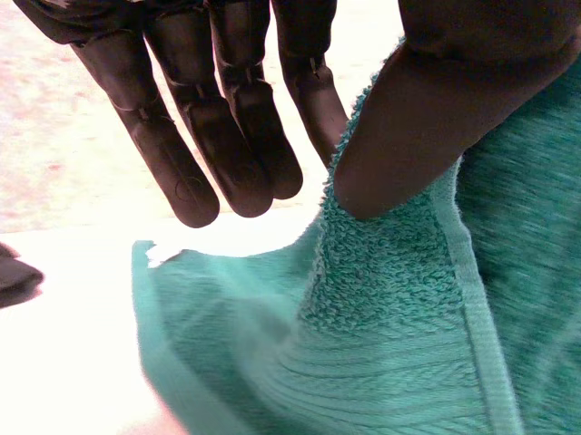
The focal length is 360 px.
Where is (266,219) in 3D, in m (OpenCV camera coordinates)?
(-0.042, -0.001, 0.601)

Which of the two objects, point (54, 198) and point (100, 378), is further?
point (54, 198)

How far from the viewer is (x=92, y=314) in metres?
0.266

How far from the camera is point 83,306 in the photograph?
0.278 m

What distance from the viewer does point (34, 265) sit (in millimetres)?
383

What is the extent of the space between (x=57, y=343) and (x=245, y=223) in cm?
36.8

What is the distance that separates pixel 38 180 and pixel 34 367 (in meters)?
0.452

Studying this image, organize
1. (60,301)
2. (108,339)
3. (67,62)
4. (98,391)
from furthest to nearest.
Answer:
1. (67,62)
2. (60,301)
3. (108,339)
4. (98,391)

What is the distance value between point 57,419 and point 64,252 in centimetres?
31.7

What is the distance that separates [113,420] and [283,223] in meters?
0.423

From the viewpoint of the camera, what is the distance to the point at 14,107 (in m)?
0.523

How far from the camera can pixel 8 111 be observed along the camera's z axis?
521mm

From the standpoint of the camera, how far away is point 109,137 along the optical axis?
58.2cm

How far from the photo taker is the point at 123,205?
24.03 inches

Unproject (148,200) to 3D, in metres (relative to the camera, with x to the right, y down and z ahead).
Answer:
(-0.252, -0.035, 0.626)

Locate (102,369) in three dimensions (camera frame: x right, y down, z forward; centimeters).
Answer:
(-10.8, 8.5, 20.1)

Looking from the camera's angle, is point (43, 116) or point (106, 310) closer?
point (106, 310)

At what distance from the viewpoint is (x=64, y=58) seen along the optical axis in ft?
1.757

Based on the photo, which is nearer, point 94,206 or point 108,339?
point 108,339

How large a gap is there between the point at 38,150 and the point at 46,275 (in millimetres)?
295

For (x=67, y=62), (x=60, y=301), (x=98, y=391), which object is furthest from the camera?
(x=67, y=62)

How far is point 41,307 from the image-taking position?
0.277m

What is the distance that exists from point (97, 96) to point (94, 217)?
19.6 cm
